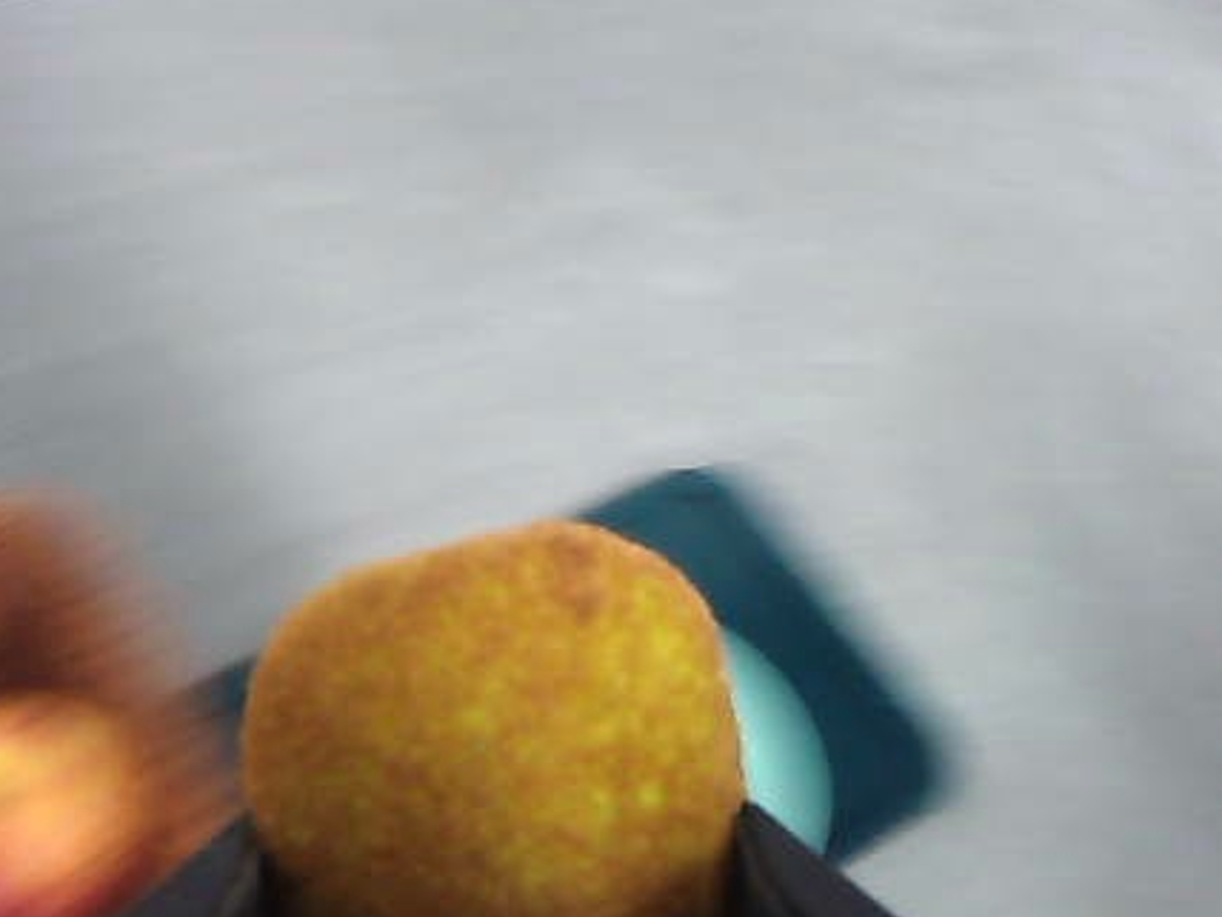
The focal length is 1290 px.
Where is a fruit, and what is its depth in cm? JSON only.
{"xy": [495, 784], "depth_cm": 10.0}
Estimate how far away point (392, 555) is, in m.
0.51
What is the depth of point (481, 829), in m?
0.10
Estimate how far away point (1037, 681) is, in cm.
52.1
